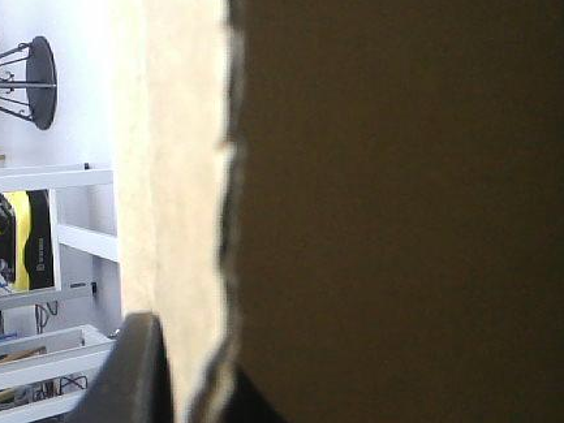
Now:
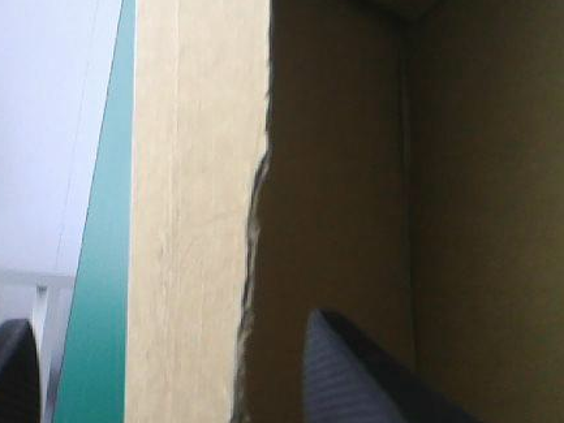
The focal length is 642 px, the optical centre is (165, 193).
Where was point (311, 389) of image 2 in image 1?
on the gripper
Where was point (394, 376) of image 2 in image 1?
on the gripper
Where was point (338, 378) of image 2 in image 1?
on the gripper
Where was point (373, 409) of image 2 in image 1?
on the gripper
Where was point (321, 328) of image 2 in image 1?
on the gripper
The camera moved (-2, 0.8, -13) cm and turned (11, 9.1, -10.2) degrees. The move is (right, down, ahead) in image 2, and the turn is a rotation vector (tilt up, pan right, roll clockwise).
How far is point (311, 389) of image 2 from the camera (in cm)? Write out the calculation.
Same point in image 1: it moves with the camera, so can't triangulate
Depth by eye ≈ 11.0 cm
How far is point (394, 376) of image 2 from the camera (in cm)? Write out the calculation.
Same point in image 1: it moves with the camera, so can't triangulate
Depth by eye ≈ 9.2 cm
